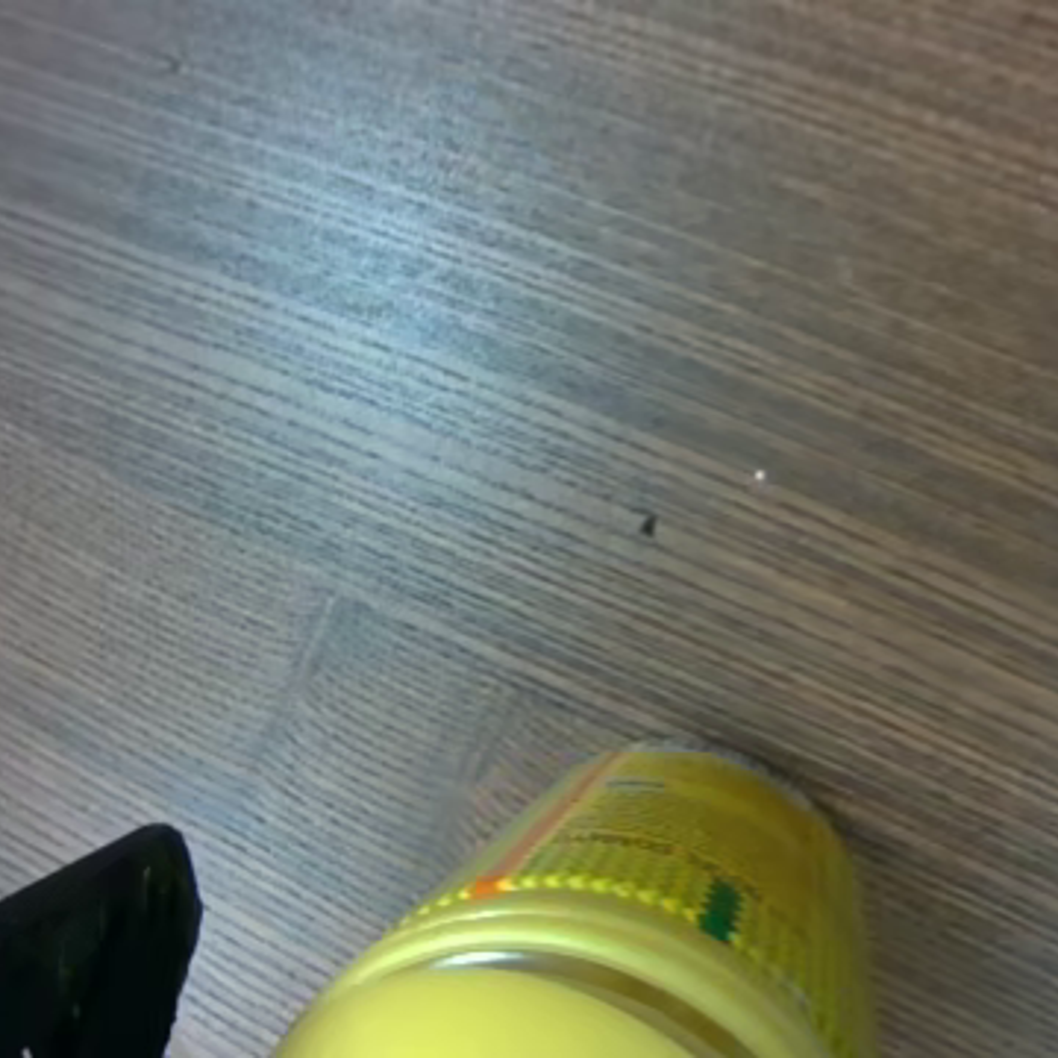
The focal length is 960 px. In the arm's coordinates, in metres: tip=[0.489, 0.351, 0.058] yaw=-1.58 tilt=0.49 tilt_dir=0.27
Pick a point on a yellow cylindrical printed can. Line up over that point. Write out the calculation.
Yellow cylindrical printed can: pixel (642, 936)
Spot straight below the gripper: (653, 875)
Offset right in the image ≈ 0.001 m
Offset up in the image ≈ -0.001 m
Image right, in the arm's axes = (cos(yaw), sin(yaw)) = (cos(-1.58), sin(-1.58)) = (-0.009, -1.000)
Image up, in the arm's axes = (-sin(yaw), cos(yaw)) = (1.000, -0.009)
Move = offset right * image right + offset up * image up = 0.001 * (-0.009, -1.000) + (-0.001) * (1.000, -0.009) = (-0.001, -0.001) m
Goal = tip + move = (0.489, 0.351) + (-0.001, -0.001) = (0.488, 0.350) m
Length of the move = sqrt((-0.001)^2 + (-0.001)^2) = 0.001 m
Lined up before the move (within 0.02 m)? 0.001 < 0.02, so yes
